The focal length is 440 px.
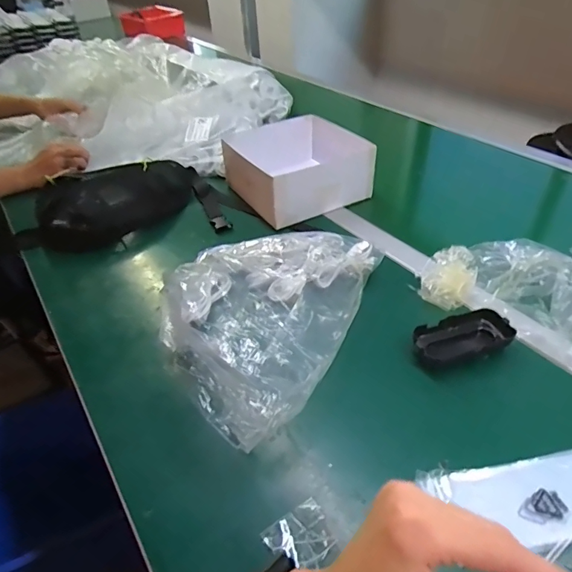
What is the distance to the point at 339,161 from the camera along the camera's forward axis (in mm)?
688

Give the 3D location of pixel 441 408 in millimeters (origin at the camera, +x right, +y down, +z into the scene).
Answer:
(174, 138, 495)

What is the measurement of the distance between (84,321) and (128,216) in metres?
0.249

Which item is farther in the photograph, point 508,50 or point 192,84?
point 508,50

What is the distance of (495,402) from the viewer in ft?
1.620

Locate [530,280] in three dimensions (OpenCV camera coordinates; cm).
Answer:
(27.6, -0.6, 49.8)

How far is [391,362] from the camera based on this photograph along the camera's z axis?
49.7 cm

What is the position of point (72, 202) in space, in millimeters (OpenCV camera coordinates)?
(-336, -131, 694)

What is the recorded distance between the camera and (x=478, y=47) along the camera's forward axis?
2.060m

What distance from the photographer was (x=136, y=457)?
17.71 inches

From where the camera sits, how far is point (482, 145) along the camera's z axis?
227.2 centimetres

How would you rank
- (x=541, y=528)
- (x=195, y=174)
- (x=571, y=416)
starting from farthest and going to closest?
1. (x=195, y=174)
2. (x=571, y=416)
3. (x=541, y=528)

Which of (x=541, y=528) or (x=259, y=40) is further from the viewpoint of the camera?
(x=259, y=40)

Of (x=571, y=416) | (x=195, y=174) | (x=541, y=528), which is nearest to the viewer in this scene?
(x=541, y=528)

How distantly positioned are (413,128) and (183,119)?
1.696 m

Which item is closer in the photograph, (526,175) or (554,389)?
(554,389)

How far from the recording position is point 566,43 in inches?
78.04

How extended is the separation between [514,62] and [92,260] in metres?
2.181

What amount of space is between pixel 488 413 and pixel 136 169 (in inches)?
26.77

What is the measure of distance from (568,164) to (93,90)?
1.521 meters

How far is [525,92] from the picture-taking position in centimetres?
211.8

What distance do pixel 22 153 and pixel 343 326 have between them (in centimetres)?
100.9

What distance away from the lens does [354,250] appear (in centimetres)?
59.6
